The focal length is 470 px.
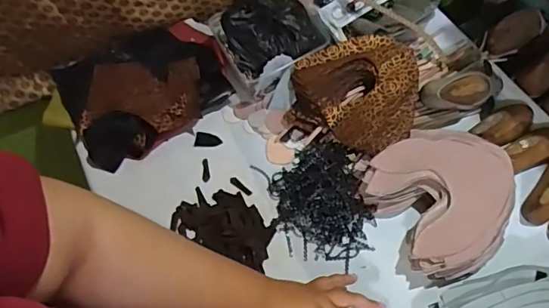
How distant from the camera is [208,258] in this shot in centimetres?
50.9

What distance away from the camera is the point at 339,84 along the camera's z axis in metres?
0.72

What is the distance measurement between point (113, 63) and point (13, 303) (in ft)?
1.95

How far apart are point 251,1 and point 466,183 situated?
16.94 inches

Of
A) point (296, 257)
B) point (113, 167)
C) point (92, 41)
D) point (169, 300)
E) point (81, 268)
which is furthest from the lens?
point (92, 41)

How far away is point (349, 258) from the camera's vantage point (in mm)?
650

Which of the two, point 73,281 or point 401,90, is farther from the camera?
point 401,90

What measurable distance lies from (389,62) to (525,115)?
0.23 meters

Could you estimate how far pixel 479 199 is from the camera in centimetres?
61.9

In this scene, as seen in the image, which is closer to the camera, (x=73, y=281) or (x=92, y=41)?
(x=73, y=281)

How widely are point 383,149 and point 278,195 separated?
16.5 centimetres

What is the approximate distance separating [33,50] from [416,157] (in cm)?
66.4

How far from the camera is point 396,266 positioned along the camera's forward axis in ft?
2.10

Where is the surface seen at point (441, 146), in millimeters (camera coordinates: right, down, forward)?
(235, -11, 662)

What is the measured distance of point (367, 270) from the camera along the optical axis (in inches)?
25.17

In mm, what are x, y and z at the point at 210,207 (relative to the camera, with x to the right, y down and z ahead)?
(-94, 78, 694)

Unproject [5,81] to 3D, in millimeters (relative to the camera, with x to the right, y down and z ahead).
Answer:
(-492, -134, 865)

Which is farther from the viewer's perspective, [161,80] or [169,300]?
[161,80]

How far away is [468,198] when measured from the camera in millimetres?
621

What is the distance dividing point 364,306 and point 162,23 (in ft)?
2.02

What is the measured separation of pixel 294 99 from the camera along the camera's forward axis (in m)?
0.75

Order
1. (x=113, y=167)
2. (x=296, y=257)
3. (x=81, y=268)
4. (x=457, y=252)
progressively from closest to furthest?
(x=81, y=268)
(x=457, y=252)
(x=296, y=257)
(x=113, y=167)

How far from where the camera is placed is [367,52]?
72.8 centimetres
